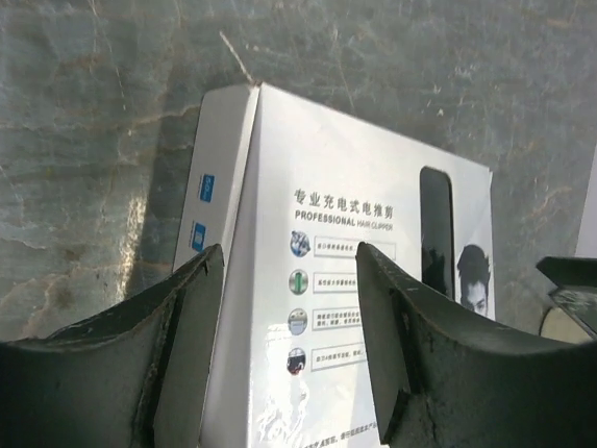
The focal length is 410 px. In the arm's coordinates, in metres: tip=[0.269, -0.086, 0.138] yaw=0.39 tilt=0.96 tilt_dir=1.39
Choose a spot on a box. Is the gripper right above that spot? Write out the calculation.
Box: at (295, 181)
Going straight down, the gripper lands at: (162, 211)
Error right in the picture ≈ 0.048 m
Error up in the picture ≈ 0.019 m
Picture right, in the arm's axes = (cos(yaw), sin(yaw)) = (cos(0.39), sin(0.39)) = (0.925, 0.380)
Picture up, in the arm's axes = (-sin(yaw), cos(yaw)) = (-0.380, 0.925)
Move = error right · picture right + error up · picture up = 0.048 · (0.925, 0.380) + 0.019 · (-0.380, 0.925) = (0.037, 0.036) m
New position = tip + move = (0.269, -0.086) + (0.037, 0.036) = (0.306, -0.050) m
Length of the move = √(0.037² + 0.036²) = 0.052 m
Lined up (within 0.02 m)? 0.052 ≥ 0.02, so no
